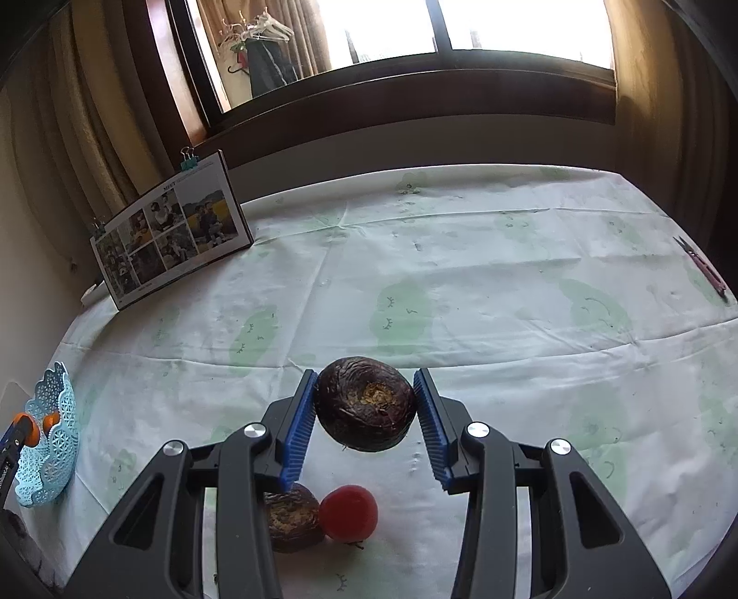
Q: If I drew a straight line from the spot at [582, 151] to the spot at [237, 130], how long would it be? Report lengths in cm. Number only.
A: 90
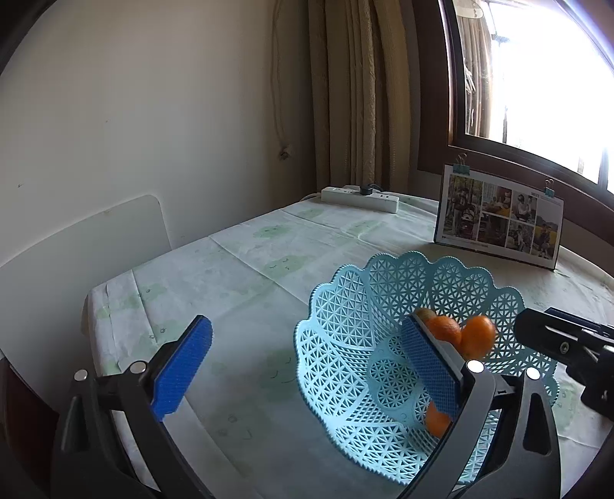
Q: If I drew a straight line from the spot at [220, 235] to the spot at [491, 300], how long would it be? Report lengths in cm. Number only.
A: 43
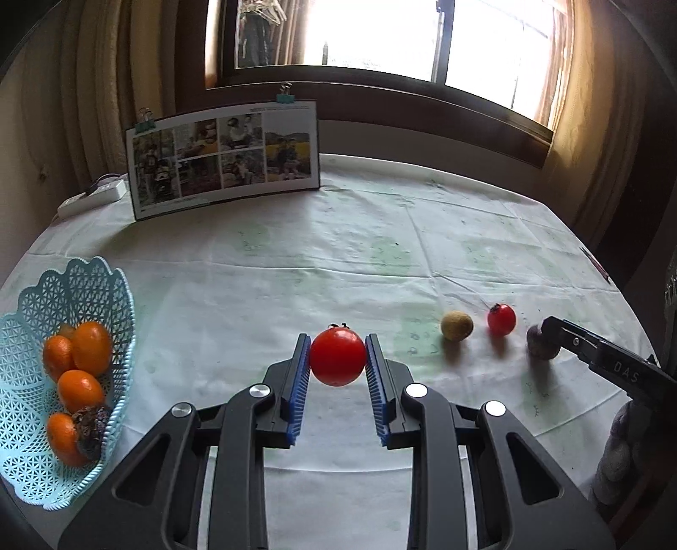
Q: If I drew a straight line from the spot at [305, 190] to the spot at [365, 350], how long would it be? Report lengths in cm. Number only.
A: 32
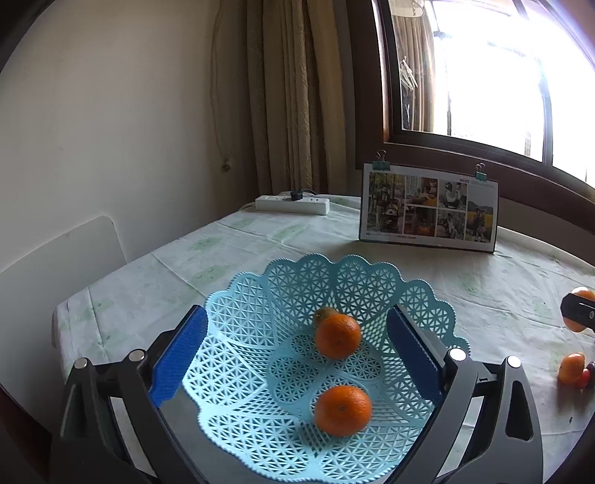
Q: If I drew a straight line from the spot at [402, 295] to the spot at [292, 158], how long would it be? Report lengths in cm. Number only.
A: 74
